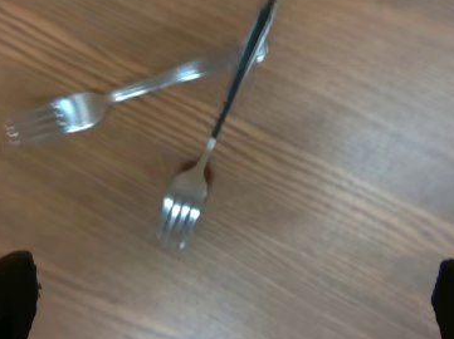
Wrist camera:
Would 'it's to the left of the dark fork near [216, 127]' be a correct hint for locating the silver fork near [130, 91] in this photo?
=> yes
Would pulling the silver fork near [130, 91] to the left bring it closer to the centre of the photo?
=> no
